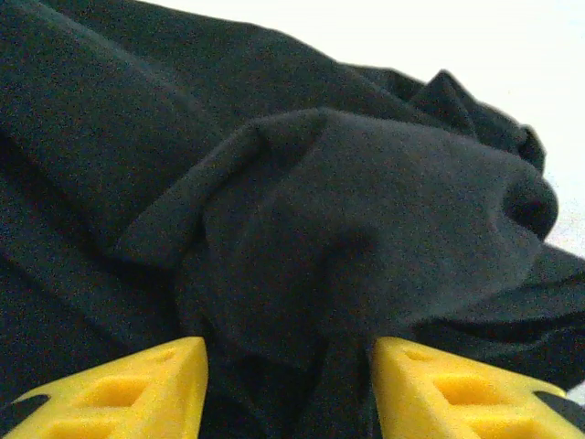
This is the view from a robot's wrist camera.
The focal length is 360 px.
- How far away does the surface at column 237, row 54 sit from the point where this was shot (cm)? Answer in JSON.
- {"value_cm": 19.8}
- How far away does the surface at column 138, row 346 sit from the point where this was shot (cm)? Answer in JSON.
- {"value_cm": 13.7}
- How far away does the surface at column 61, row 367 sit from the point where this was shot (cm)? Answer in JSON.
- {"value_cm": 13.2}
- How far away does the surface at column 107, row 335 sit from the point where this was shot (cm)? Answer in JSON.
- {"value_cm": 13.7}
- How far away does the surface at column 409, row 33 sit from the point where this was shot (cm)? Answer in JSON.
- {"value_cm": 26.9}
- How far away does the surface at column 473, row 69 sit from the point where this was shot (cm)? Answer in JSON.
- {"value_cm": 28.4}
